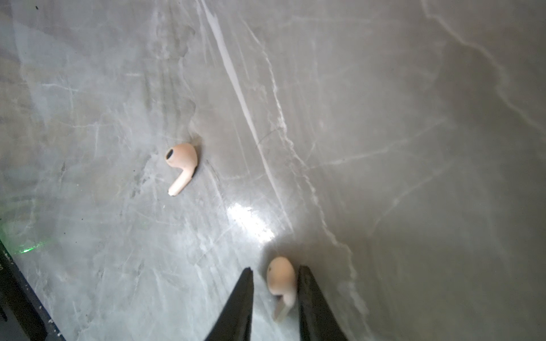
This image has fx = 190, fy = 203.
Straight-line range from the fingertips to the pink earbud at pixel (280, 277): 6 millimeters.
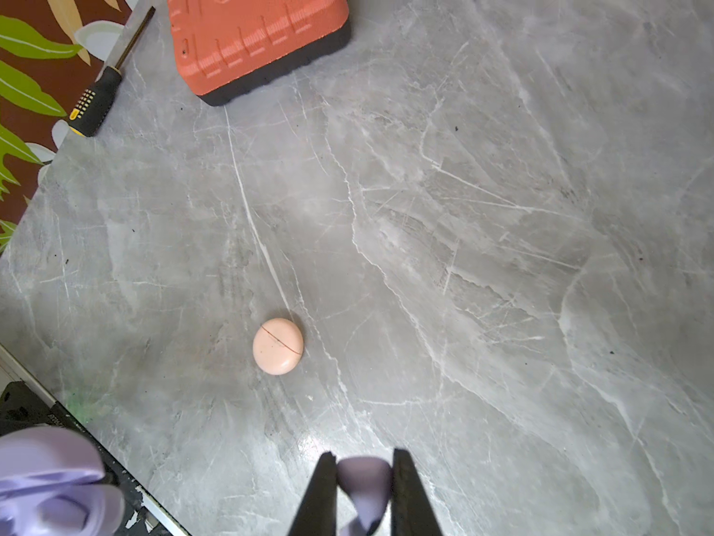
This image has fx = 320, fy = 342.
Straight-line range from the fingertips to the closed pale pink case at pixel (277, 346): 219 millimeters.
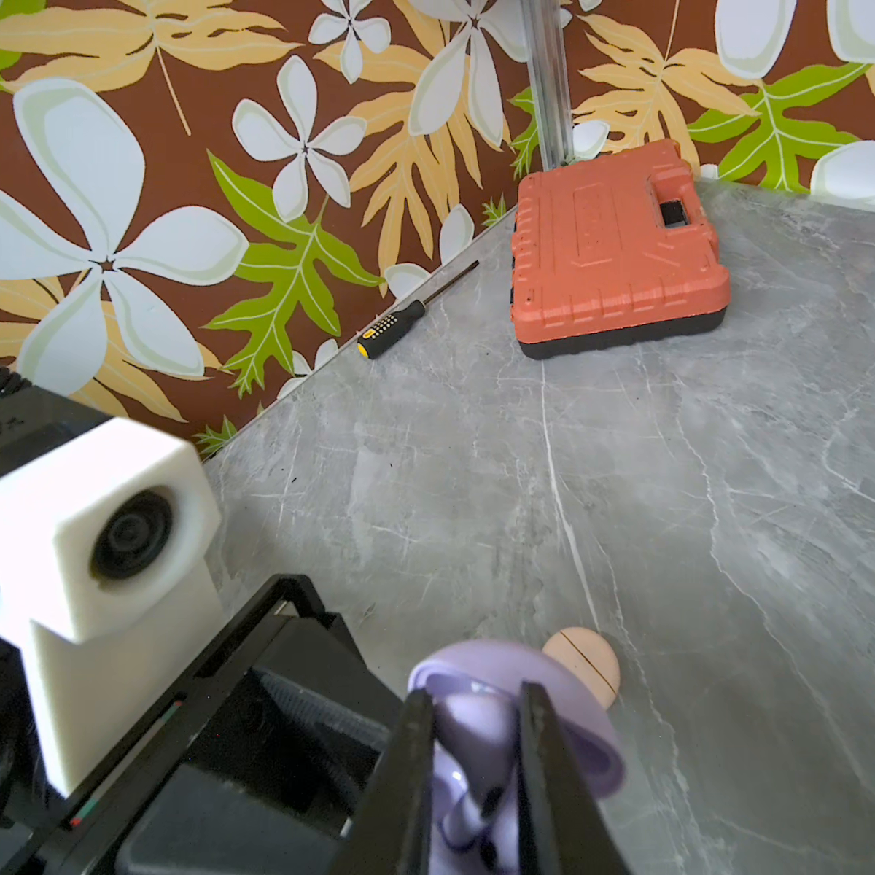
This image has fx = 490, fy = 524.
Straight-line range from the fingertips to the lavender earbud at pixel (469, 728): 6 millimeters.
